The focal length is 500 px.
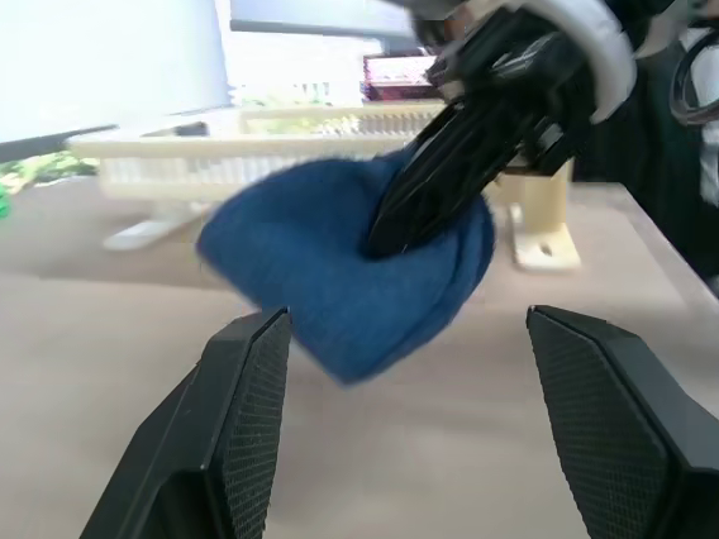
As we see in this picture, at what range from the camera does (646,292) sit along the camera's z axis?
1.025 feet

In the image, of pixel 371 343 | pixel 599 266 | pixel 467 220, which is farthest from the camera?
pixel 599 266

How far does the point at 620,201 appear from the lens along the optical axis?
0.509 m

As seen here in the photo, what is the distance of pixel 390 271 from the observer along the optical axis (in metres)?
0.170

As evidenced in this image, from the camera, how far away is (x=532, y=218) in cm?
40.9

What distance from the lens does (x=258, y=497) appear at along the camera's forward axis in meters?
0.073

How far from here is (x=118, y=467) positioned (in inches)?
2.39

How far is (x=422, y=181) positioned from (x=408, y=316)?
0.050 m

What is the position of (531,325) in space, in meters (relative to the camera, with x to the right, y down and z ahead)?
(0.035, 0.011, 0.100)

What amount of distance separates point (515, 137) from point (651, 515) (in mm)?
145

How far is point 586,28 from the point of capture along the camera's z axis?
161 millimetres

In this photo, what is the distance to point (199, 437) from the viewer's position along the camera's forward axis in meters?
0.062

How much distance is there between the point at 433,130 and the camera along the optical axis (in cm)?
19.8

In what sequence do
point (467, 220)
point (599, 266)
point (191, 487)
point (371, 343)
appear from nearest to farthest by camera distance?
point (191, 487), point (371, 343), point (467, 220), point (599, 266)

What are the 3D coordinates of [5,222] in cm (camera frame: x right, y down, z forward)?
(-40.0, -5.4, 55.9)

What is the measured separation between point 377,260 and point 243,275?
1.84 inches

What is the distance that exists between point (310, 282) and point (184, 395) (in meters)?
0.091

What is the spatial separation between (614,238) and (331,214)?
316 millimetres

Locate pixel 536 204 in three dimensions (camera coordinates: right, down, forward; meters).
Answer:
(0.144, -0.053, 0.405)

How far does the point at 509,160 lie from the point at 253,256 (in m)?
0.100

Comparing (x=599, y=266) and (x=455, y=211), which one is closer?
(x=455, y=211)

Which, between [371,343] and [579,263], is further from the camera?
[579,263]

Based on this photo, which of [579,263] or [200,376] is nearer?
[200,376]
